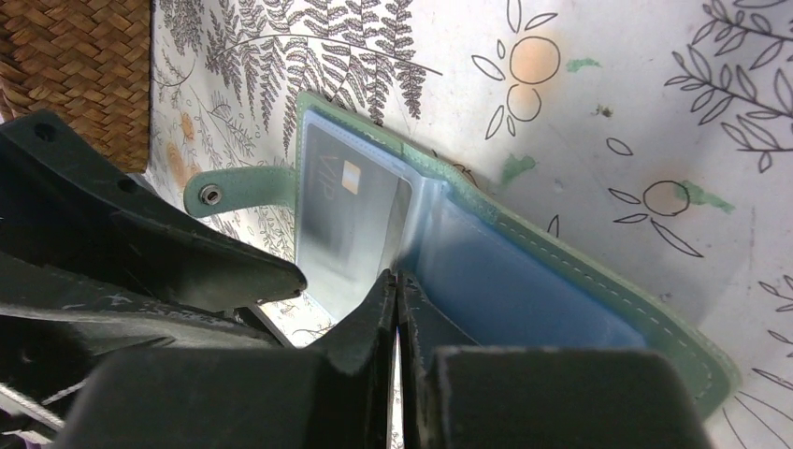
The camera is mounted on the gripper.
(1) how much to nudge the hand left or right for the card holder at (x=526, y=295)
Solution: 3.6 centimetres to the right
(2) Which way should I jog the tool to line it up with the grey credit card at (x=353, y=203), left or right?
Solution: left
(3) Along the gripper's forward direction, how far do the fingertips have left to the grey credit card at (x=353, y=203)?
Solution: around 2.5 centimetres
